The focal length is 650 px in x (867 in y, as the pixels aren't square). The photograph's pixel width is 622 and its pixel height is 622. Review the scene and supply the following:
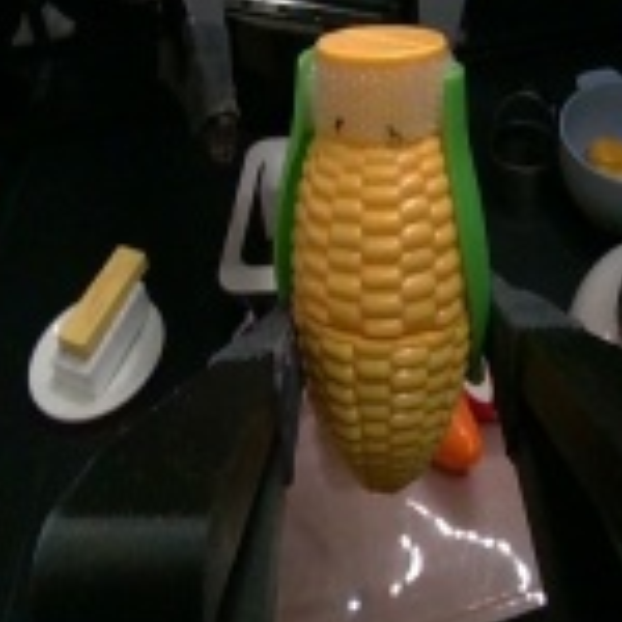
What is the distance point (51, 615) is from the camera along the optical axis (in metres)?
0.076

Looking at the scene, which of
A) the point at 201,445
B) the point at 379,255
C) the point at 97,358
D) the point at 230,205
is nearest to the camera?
the point at 201,445

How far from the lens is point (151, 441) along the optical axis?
92 mm

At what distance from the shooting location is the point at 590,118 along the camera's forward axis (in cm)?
56.0

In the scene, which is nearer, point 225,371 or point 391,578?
point 225,371

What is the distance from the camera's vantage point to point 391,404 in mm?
120

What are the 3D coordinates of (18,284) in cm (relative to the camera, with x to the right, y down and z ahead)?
(-25.1, -1.8, 58.2)

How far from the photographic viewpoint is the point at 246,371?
0.109 meters

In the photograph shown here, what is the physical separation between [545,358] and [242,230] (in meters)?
0.441

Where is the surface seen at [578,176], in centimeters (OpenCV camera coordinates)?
(21.4, -8.0, 50.1)

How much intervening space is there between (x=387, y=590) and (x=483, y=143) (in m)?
0.368

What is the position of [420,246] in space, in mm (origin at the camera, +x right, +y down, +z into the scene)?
(20, -9, 116)

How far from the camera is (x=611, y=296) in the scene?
0.390m

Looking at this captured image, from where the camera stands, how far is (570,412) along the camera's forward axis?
94mm

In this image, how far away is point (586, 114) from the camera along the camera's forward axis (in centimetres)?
55.8

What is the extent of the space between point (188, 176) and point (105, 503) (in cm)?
58.6

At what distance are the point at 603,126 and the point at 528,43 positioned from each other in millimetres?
177

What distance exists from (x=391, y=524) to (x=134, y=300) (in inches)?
9.12

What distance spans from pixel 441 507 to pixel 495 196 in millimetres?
245

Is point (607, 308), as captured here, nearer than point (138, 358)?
Yes

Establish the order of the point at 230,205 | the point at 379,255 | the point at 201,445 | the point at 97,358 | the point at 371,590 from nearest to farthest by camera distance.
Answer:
the point at 201,445 < the point at 379,255 < the point at 371,590 < the point at 97,358 < the point at 230,205

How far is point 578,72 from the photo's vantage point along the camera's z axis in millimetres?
676

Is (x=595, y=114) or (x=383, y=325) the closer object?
(x=383, y=325)
